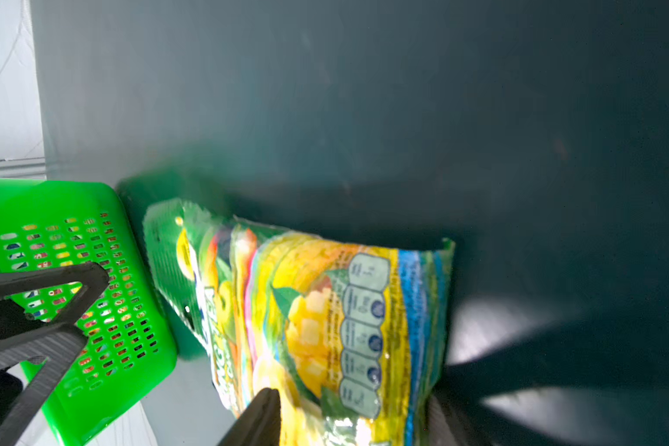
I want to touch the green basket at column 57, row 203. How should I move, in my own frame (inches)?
9.6 left, 0.3 up, 6.6 forward

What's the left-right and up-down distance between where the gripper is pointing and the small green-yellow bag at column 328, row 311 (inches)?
0.3 left, 1.4 up

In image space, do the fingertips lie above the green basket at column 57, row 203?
no

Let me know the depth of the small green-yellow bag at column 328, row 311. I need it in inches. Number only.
3.2

